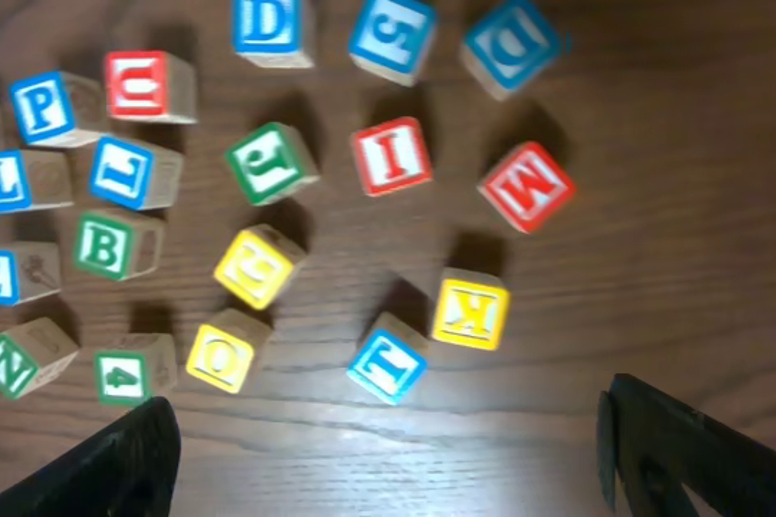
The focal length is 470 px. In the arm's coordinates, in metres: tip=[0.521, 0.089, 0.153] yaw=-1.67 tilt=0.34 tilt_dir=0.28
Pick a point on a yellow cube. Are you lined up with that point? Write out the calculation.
Yellow cube: pixel (473, 303)
Where the gripper would land: (417, 289)
Gap right in the picture ≈ 0.027 m
Gap up in the picture ≈ 0.000 m
Picture right, in the arm's axes = (cos(yaw), sin(yaw)) = (cos(-1.67), sin(-1.67)) = (-0.099, -0.995)
Picture up, in the arm's axes = (-sin(yaw), cos(yaw)) = (0.995, -0.099)
Move = gap right * picture right + gap up * picture up = 0.027 * (-0.099, -0.995) + 0.000 * (0.995, -0.099) = (-0.003, -0.027) m
Target = tip + move = (0.521, 0.089) + (-0.003, -0.027) = (0.518, 0.062) m
Length of the move = sqrt((-0.003)^2 + (-0.027)^2) = 0.027 m
Lined up (within 0.02 m)? 0.027 >= 0.02, so no
